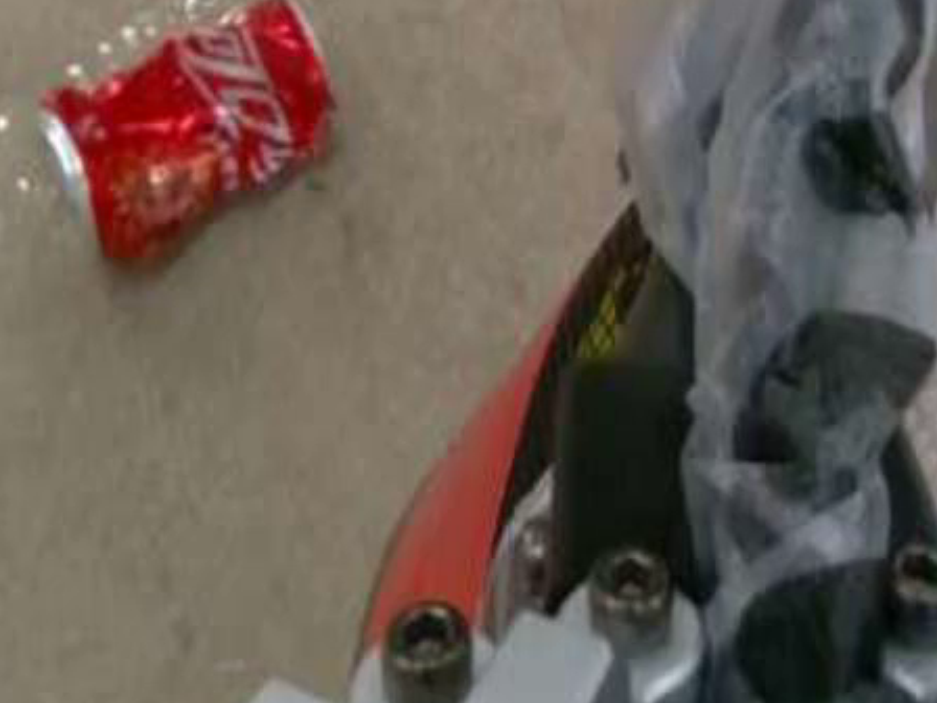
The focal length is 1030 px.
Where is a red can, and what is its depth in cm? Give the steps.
Location: (185, 128)
Edge pixels: (71, 190), (326, 69)
Size in the image = √((326 - 71)² + (190 - 69)²) = 282 px
Physical size ≈ 12.0 cm
Distance = focal length · physical size / size in the image = 1030 · 12.0 / 282 = 43.8 cm
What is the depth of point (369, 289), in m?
0.514
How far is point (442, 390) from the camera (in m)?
0.512
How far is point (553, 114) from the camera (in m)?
0.584
